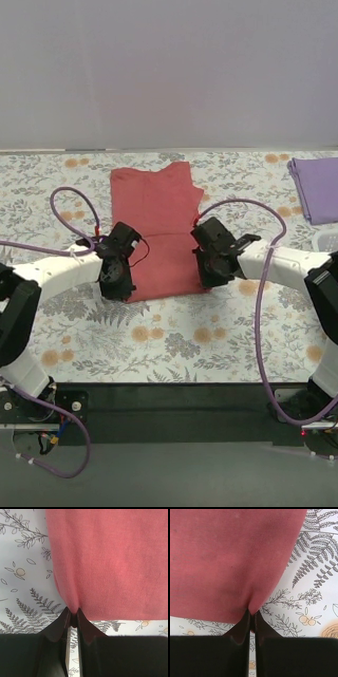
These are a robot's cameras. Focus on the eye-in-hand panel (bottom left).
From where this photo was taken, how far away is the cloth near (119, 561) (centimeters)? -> Estimated at 11.6 centimeters.
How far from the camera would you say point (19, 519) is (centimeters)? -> The camera is 9.8 centimeters from point (19, 519).
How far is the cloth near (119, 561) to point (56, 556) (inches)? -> Best guess: 2.0 inches.
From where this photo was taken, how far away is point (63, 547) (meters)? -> Somewhere near 0.105 meters.
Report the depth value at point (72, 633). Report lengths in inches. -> It's about 6.7 inches away.
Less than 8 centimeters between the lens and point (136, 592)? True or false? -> false
